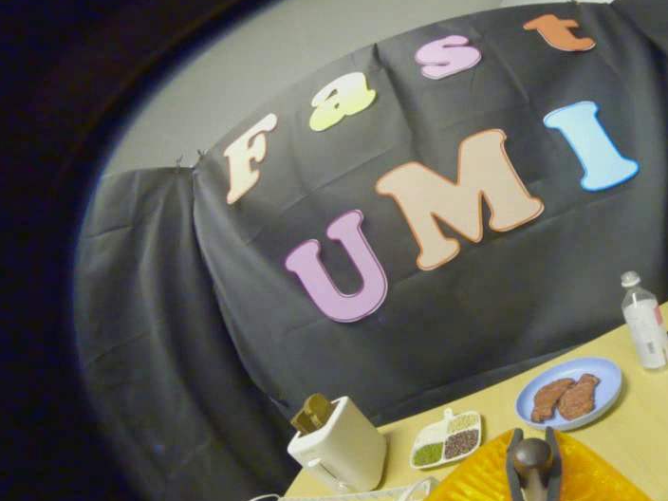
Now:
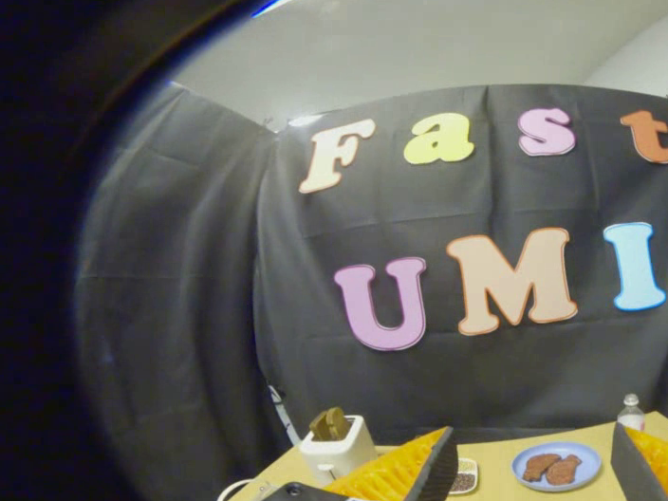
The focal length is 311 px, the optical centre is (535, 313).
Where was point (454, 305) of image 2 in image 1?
[406, 243]
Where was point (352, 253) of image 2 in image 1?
[293, 235]
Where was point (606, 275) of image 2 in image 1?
[563, 160]
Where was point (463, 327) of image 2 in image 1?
[423, 263]
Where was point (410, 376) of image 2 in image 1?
[394, 338]
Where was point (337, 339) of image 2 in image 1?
[311, 326]
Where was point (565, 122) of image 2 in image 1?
[465, 43]
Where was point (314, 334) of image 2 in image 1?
[289, 328]
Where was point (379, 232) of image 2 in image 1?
[309, 204]
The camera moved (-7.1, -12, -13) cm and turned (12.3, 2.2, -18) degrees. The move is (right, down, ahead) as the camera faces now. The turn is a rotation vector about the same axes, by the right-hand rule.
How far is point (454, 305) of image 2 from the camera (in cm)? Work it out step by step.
In image 1: (406, 243)
Lens distortion: too large to triangulate
Depth ≈ 92.9 cm
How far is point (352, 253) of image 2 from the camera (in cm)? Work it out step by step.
In image 1: (293, 235)
Lens distortion: too large to triangulate
Depth ≈ 87.4 cm
